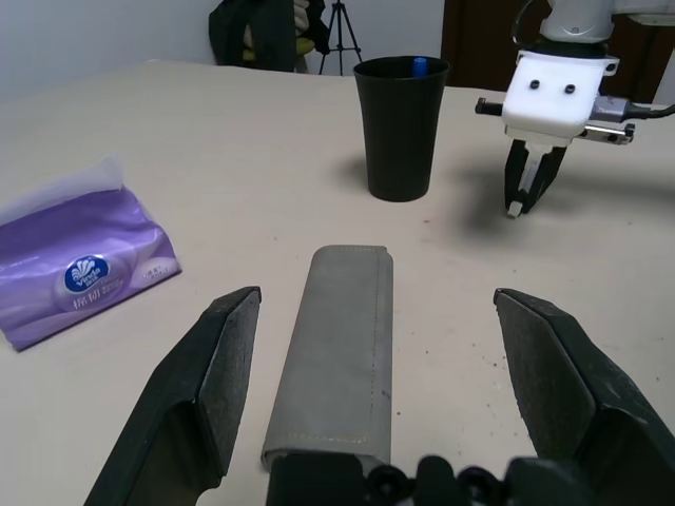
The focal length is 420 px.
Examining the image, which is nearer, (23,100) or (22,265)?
(22,265)

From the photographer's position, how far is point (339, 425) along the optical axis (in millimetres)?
188

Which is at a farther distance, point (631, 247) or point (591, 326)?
point (631, 247)

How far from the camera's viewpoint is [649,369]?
0.227m

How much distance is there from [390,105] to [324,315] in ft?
0.610

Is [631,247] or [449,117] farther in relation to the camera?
[449,117]

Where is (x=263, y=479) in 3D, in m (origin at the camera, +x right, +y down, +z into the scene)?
(-0.035, 0.106, 0.193)

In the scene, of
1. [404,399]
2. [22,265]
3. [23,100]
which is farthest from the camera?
[23,100]

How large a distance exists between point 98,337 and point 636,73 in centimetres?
238.2

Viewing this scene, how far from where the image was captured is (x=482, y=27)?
2027mm

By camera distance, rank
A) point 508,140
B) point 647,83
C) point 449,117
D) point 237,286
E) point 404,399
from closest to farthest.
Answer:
point 404,399
point 237,286
point 508,140
point 449,117
point 647,83

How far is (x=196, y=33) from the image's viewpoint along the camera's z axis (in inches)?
64.38

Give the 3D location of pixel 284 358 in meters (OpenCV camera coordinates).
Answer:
(-0.032, 0.063, 0.247)

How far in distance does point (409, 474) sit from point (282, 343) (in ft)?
0.351

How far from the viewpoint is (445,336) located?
25.6 cm

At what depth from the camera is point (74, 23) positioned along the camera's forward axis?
125.5cm

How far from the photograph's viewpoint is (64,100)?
0.779 metres

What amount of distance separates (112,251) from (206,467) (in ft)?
0.776

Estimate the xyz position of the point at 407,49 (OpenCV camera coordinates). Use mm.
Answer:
(385, -1138, 2261)

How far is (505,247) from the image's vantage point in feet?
1.067

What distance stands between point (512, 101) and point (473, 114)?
34.4cm

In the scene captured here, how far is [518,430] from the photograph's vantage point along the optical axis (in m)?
0.204

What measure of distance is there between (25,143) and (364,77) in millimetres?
534
